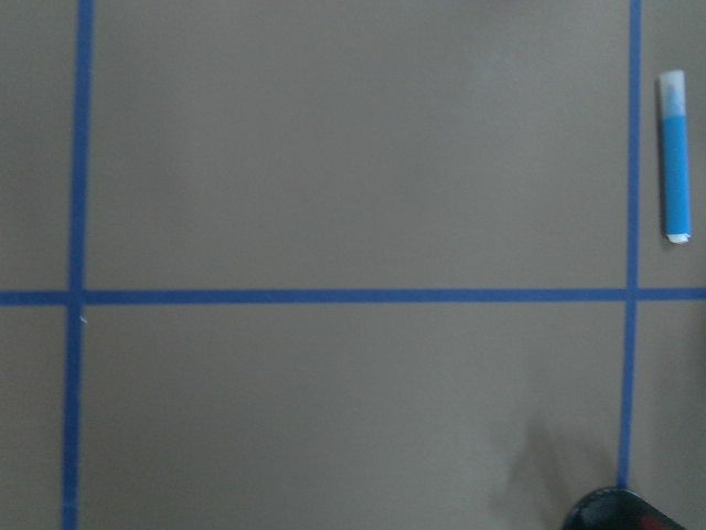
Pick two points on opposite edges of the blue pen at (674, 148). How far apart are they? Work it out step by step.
Physical span ~ 13.2 cm
Endpoints: (671, 71), (678, 243)
Span in pixels = sqrt((678 - 671)**2 + (243 - 71)**2) = 172 px
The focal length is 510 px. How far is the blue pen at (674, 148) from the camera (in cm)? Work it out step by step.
Depth = focal length * physical span / span in pixels = 510 * 13.2 / 172 = 39.1 cm
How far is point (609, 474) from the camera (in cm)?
39.8
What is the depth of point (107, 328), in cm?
33.5
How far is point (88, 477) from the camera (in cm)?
33.5
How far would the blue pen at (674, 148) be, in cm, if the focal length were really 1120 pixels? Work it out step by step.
Depth = focal length * physical span / span in pixels = 1120 * 13.2 / 172 = 86.0 cm
